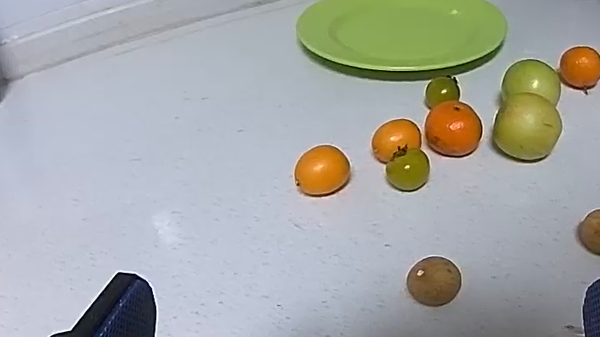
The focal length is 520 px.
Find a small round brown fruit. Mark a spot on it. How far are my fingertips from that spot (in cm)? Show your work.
Where the fingertips would meet: at (368, 264), depth: about 13.1 cm
Small round brown fruit: at (433, 282), depth: about 26.8 cm
Forward = object depth - fingertip depth = 26.8 - 13.1 = 13.7 cm
Right of the fingertips: about 3.5 cm
Down from the fingertips: about 4.7 cm
Distance = sqrt(forward^2 + right^2 + down^2) = sqrt(13.7^2 + 3.5^2 + 4.7^2) = 14.9 cm
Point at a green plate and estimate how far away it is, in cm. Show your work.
Pixel: (377, 27)
Edges: (297, 27), (506, 27)
Size in the image = 506 - 297 = 209 px
True size: about 22.2 cm
Distance = focal length * true size / size in the image = 520 * 22.2 / 209 = 55.2 cm
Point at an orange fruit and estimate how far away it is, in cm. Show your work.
Pixel: (452, 126)
Edges: (424, 128), (482, 128)
Size in the image = 482 - 424 = 58 px
True size: about 4.2 cm
Distance = focal length * true size / size in the image = 520 * 4.2 / 58 = 37.7 cm
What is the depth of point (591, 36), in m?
0.553
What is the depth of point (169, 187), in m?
0.365
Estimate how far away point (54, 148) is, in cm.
41.1
